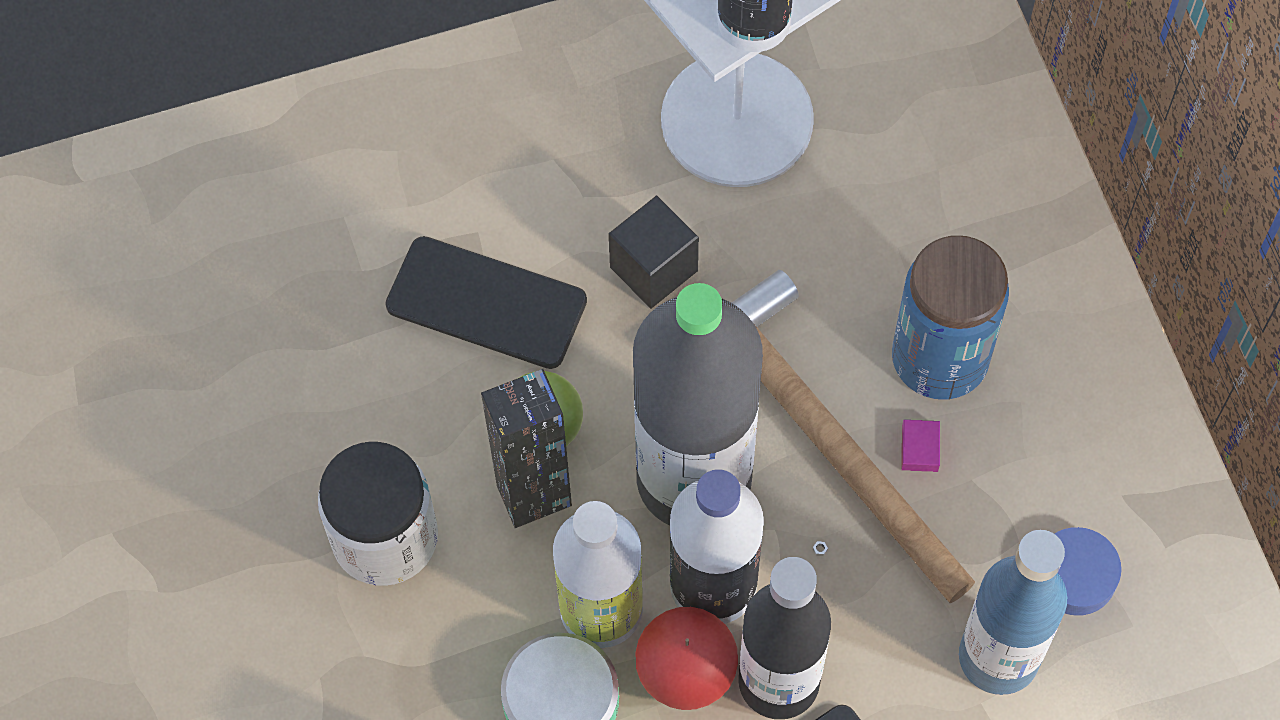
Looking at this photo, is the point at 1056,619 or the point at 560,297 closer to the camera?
the point at 1056,619

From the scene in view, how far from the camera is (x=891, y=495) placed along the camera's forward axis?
190.9cm

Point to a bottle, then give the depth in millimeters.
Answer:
(784, 642), 1722 millimeters

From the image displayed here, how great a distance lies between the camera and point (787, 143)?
2.048m

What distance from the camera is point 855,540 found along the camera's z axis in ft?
6.303

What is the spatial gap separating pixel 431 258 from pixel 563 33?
232 mm

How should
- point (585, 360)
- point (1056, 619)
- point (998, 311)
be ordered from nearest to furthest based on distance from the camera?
point (1056, 619) → point (998, 311) → point (585, 360)

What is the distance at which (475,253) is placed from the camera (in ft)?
6.599

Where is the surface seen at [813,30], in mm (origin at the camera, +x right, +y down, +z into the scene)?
(142, -270, 2099)

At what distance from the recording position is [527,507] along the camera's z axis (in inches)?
74.73

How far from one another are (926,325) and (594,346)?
0.908 ft

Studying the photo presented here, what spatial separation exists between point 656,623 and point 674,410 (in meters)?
0.197

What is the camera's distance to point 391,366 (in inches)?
78.02

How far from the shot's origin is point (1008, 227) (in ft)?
6.643

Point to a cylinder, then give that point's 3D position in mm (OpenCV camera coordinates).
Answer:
(1088, 570), at (331, 155, 1887)

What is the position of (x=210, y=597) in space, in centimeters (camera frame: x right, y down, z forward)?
(-32.0, 17.7, 190.8)

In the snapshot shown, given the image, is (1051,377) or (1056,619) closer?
(1056,619)

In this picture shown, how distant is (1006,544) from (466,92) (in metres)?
0.570

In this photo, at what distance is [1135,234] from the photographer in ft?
7.605
